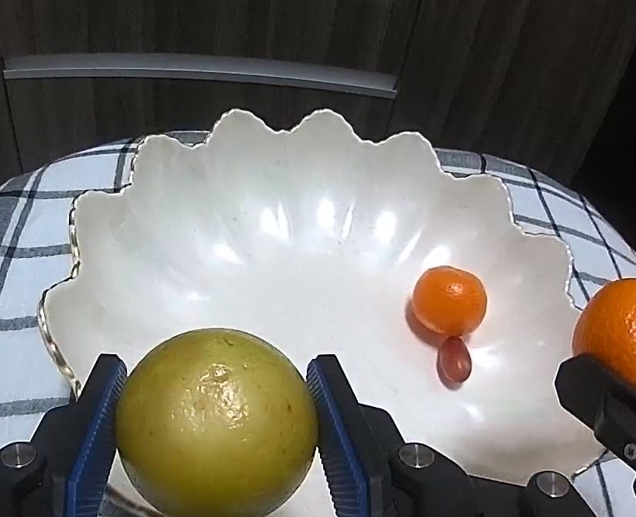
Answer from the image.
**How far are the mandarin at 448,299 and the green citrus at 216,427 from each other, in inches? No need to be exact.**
8 in

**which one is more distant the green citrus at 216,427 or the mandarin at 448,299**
the mandarin

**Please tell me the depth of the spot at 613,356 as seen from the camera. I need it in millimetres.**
122 mm

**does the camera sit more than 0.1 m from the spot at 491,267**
yes

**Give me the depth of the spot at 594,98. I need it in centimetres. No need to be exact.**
73 cm

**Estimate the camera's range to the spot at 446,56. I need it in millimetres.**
658 mm

